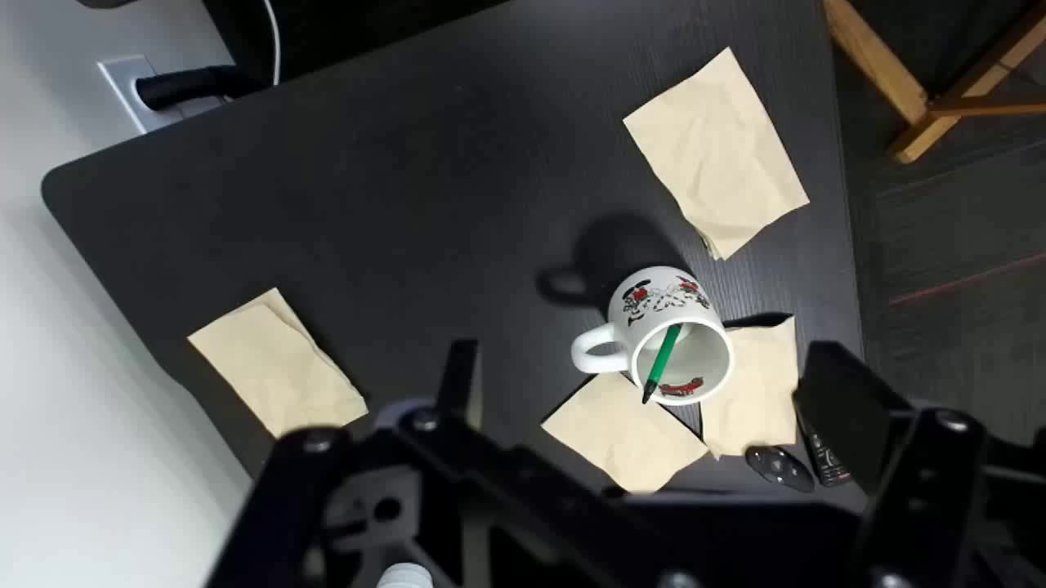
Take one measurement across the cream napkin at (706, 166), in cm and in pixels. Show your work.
True size ≈ 10.4 cm
Opposite edges: (670, 191), (771, 122)
Apparent size = √((771 − 670)² + (191 − 122)²) = 122 px
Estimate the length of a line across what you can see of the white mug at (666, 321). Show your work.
True size ≈ 12.0 cm
Opposite edges: (639, 388), (687, 273)
Apparent size = √((687 − 639)² + (388 − 273)²) = 125 px
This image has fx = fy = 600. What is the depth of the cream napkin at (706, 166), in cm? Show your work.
Distance = focal length × true size / apparent size = 600 × 10.4 / 122 = 51.1 cm
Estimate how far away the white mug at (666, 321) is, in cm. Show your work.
Distance = focal length × true size / apparent size = 600 × 12.0 / 125 = 57.6 cm
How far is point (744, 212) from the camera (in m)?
0.566
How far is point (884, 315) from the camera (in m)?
1.632
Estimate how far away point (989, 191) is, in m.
1.485
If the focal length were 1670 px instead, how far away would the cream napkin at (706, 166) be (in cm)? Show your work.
Distance = focal length × true size / apparent size = 1670 × 10.4 / 122 = 142.4 cm
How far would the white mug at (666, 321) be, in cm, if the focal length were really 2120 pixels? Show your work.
Distance = focal length × true size / apparent size = 2120 × 12.0 / 125 = 203.5 cm
